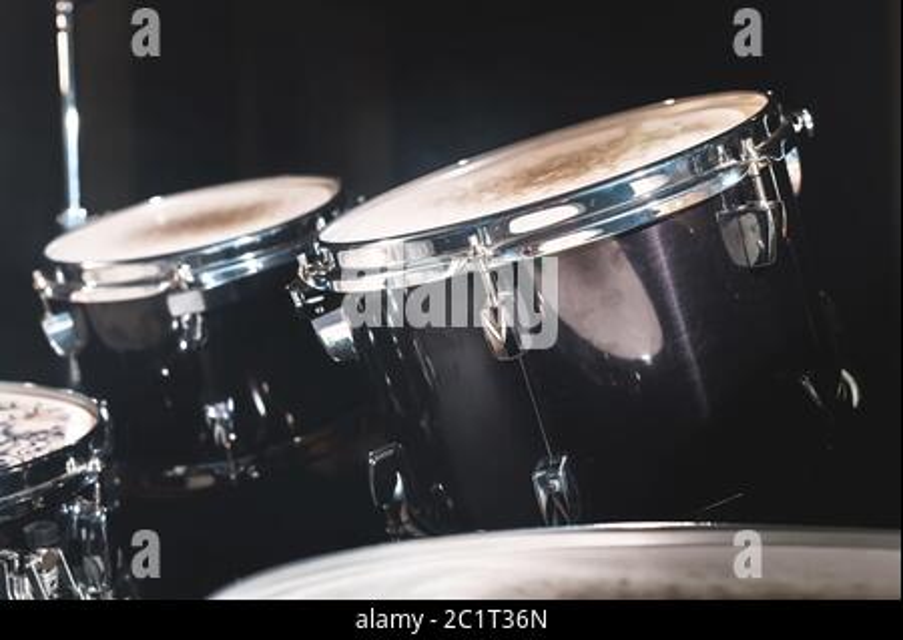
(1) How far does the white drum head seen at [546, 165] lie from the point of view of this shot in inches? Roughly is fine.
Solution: 52 inches.
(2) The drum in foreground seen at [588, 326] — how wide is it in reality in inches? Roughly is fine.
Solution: About 13 inches.
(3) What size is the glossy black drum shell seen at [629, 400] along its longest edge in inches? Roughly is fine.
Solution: Maybe 12 inches.
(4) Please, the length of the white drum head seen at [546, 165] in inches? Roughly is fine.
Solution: Somewhere around 13 inches.
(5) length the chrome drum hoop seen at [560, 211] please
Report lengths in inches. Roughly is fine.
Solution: Estimated 13 inches.
